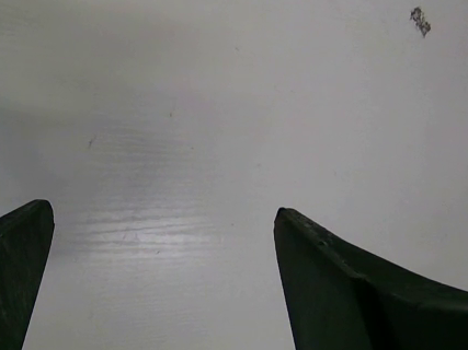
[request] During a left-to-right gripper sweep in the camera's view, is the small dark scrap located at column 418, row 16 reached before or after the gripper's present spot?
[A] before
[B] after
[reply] B
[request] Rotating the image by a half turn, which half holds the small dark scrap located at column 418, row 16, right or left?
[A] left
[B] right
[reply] A
